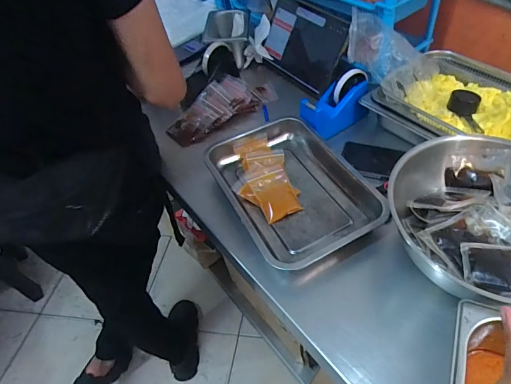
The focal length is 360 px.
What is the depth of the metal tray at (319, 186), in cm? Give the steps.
Edge pixels: (255, 128), (333, 253)
Physical span ≈ 25.7 cm
Span in pixels = √((333 − 255)² + (253 − 128)²) = 147 px
Distance = focal length × physical span ÷ span in pixels = 360 × 25.7 ÷ 147 = 62.9 cm
